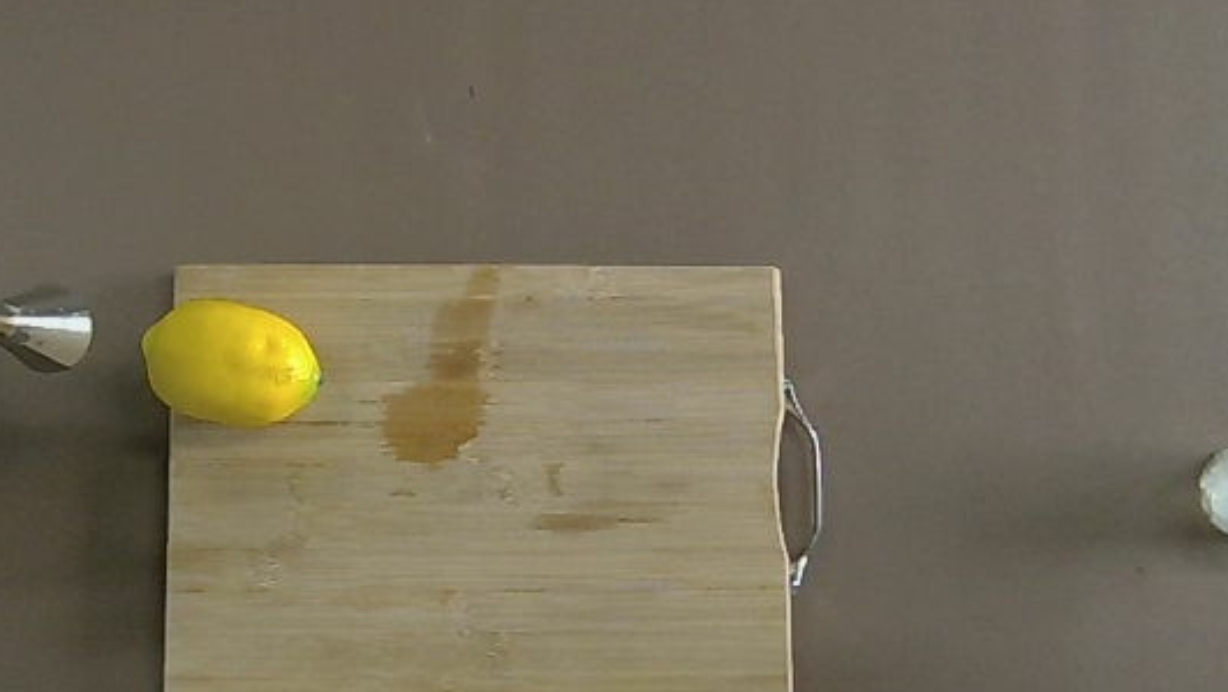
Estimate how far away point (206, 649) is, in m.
0.844
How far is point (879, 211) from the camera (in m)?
0.897
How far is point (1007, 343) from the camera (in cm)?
88.9
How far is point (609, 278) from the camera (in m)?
0.877
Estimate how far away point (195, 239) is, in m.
0.889
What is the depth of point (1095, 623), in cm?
86.1
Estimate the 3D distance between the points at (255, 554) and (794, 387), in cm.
30.8
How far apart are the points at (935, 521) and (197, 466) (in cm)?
40.6
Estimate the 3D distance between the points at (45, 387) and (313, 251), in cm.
16.7
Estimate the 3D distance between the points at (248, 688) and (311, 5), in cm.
38.7
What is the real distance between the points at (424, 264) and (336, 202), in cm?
6.3
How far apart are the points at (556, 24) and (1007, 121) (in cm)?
26.3
